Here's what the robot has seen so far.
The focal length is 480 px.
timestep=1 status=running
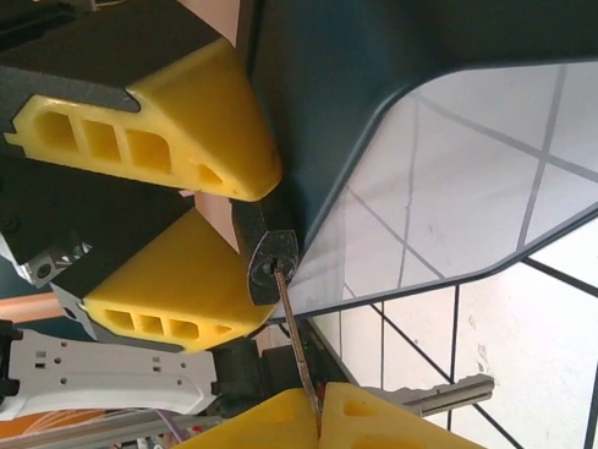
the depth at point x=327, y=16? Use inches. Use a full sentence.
The distance from the camera to point x=327, y=16 comes out to 3.5 inches.
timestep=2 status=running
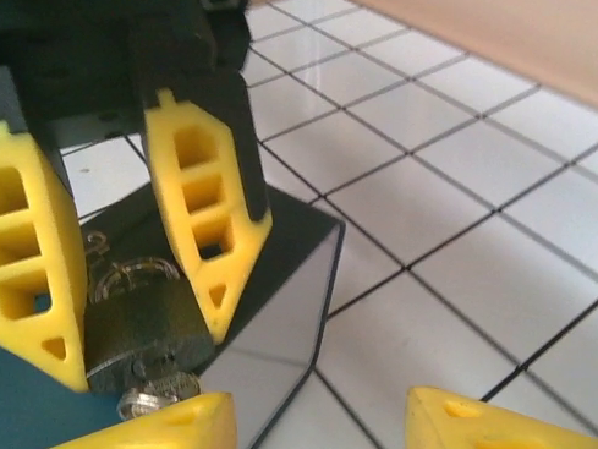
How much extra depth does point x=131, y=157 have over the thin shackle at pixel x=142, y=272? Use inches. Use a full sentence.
From the viewpoint, point x=131, y=157 is farther than the thin shackle at pixel x=142, y=272 by approximately 12.2 inches.
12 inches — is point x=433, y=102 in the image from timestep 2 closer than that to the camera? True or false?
false
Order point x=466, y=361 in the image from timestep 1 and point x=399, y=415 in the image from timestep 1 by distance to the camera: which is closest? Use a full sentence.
Comparing point x=466, y=361 in the image from timestep 1 and point x=399, y=415 in the image from timestep 1, the smaller distance from the camera belongs to point x=399, y=415 in the image from timestep 1.
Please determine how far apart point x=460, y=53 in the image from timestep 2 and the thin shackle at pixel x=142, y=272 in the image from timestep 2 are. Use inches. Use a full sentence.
A string stretched from point x=460, y=53 in the image from timestep 2 to the thin shackle at pixel x=142, y=272 in the image from timestep 2 would measure 21.7 inches.
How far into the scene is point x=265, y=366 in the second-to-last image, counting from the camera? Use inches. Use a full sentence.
The range from the camera to point x=265, y=366 in the second-to-last image is 22.1 inches.
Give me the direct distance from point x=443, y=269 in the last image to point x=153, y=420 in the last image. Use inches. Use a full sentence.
The straight-line distance between point x=443, y=269 in the last image and point x=153, y=420 in the last image is 11.6 inches.
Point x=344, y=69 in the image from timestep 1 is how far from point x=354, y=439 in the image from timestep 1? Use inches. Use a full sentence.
Going straight from point x=354, y=439 in the image from timestep 1 to point x=344, y=69 in the image from timestep 1 covers 2.4 inches.
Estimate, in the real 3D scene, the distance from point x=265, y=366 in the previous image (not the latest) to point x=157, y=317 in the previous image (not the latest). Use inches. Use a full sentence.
A string stretched from point x=265, y=366 in the previous image (not the latest) to point x=157, y=317 in the previous image (not the latest) would measure 16.3 inches.
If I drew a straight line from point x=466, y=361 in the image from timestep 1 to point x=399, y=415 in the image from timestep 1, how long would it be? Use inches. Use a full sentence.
The distance of point x=466, y=361 in the image from timestep 1 from point x=399, y=415 in the image from timestep 1 is about 9.0 inches.
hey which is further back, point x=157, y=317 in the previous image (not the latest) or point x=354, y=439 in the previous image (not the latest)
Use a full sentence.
As for point x=157, y=317 in the previous image (not the latest) and point x=354, y=439 in the previous image (not the latest), the farther away is point x=157, y=317 in the previous image (not the latest).
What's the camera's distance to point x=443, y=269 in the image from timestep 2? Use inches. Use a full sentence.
From the look of it, point x=443, y=269 in the image from timestep 2 is 13.5 inches from the camera.
